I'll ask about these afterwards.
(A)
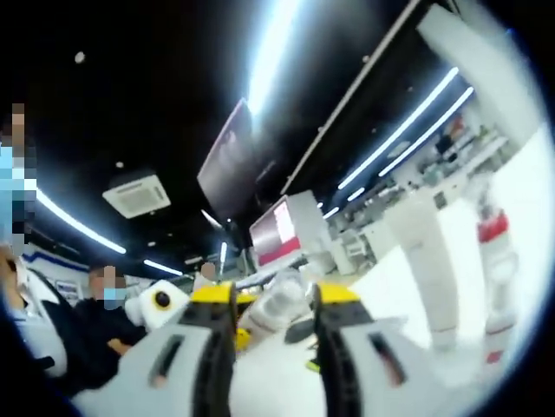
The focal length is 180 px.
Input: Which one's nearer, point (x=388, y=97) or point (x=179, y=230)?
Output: point (x=388, y=97)
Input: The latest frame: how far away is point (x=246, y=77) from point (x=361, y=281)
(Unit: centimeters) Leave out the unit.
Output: 209
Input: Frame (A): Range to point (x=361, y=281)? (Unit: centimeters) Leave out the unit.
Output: 57
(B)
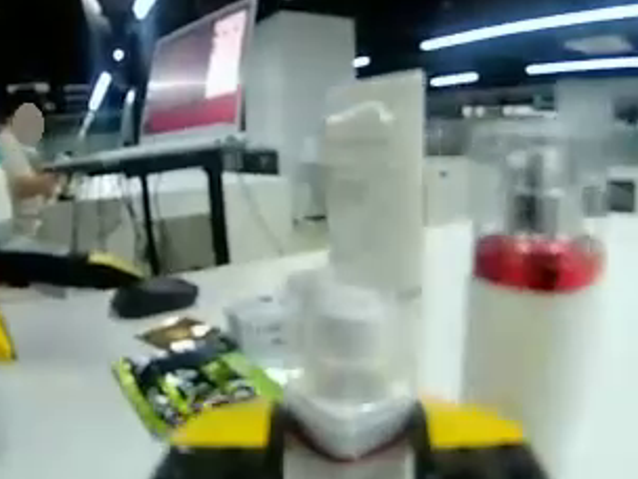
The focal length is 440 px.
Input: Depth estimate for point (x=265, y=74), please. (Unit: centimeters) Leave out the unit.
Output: 455
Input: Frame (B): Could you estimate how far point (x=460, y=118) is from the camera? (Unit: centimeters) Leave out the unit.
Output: 510
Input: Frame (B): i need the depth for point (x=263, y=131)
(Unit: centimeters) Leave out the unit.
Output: 466
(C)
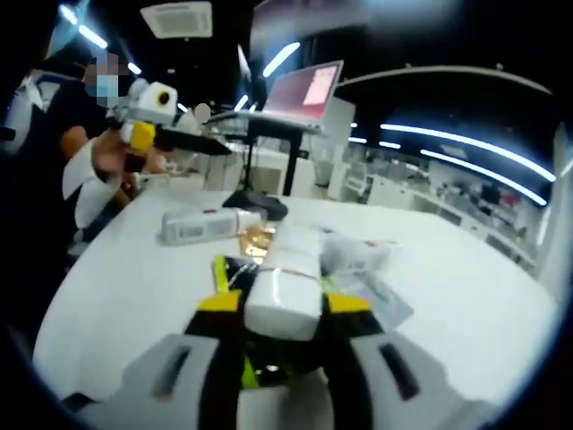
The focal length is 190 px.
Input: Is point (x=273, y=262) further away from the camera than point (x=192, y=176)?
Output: No.
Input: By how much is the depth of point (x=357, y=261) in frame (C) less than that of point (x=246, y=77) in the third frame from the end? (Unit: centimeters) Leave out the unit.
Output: 146
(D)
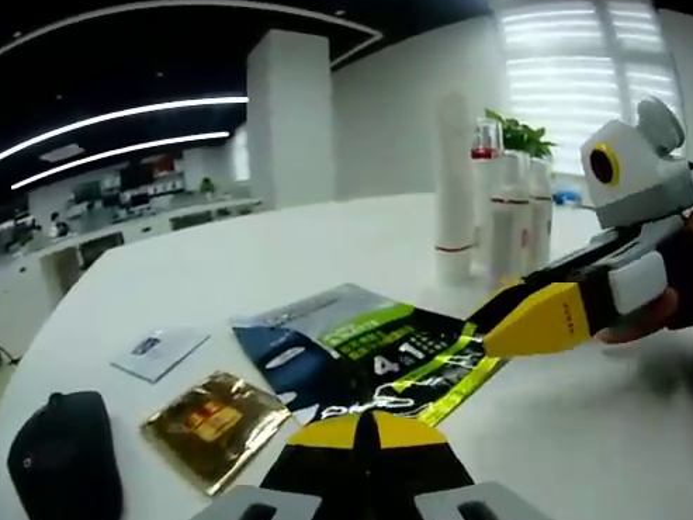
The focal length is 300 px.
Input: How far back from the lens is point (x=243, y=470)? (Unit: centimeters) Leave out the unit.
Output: 9
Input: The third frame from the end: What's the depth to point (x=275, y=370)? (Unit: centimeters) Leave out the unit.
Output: 32
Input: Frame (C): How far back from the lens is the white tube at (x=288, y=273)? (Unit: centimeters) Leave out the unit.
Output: 11
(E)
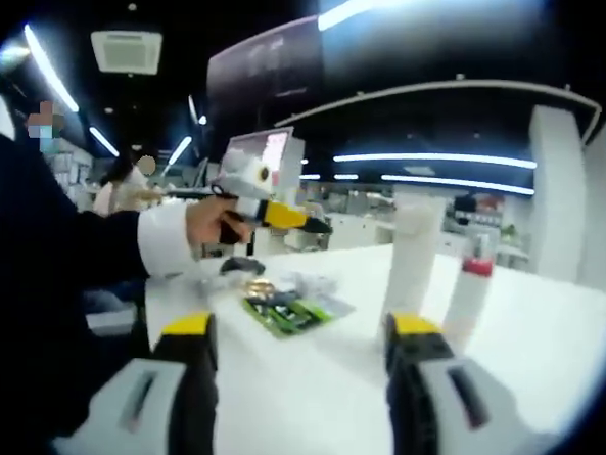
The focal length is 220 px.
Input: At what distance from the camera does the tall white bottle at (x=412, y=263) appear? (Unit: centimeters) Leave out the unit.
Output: 21
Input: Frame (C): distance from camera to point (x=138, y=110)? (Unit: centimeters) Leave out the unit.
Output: 18
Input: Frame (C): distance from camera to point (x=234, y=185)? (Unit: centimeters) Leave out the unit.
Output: 161
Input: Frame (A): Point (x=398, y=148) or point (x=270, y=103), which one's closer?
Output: point (x=270, y=103)
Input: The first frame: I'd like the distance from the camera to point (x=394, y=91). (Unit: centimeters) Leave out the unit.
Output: 239
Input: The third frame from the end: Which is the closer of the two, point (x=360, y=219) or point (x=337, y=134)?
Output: point (x=360, y=219)
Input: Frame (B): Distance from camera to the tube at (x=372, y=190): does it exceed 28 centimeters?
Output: No.
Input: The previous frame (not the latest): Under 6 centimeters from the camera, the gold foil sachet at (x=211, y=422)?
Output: No.
